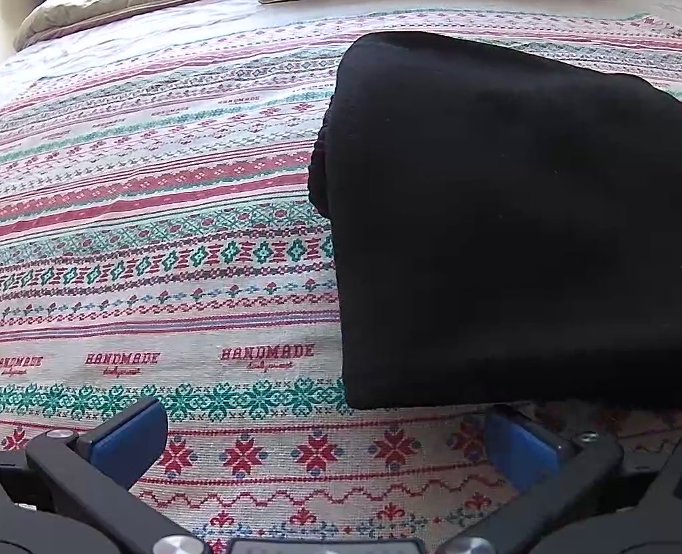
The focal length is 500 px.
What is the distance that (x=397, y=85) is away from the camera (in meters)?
0.214

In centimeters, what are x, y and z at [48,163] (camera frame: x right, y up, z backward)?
(-26.7, 10.6, -39.0)

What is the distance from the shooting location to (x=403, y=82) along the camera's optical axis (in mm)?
217

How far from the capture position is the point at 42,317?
0.233 m

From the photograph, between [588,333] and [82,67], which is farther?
[82,67]

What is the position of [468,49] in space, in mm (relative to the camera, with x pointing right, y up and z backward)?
(74, 132, -260)

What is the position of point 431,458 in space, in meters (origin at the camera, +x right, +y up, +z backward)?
(0.031, -0.062, -0.159)

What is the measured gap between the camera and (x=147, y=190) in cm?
31.4

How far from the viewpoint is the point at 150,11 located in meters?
0.947

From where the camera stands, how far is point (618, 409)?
159 mm

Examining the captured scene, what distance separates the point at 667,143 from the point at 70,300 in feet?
1.068

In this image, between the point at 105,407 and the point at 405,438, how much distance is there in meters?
0.123

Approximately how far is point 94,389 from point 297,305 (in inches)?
3.88

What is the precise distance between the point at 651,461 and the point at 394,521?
0.088m

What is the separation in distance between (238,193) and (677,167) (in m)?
0.242

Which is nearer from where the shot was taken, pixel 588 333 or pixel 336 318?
pixel 588 333

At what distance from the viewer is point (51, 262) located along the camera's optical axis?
0.878 ft

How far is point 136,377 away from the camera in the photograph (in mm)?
196

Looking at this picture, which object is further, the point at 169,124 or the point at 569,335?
the point at 169,124

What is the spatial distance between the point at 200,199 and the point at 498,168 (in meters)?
0.184

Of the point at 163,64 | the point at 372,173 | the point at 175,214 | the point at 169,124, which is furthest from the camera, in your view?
the point at 163,64

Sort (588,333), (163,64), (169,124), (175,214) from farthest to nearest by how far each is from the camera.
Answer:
(163,64), (169,124), (175,214), (588,333)

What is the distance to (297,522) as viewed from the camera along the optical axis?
5.80 inches
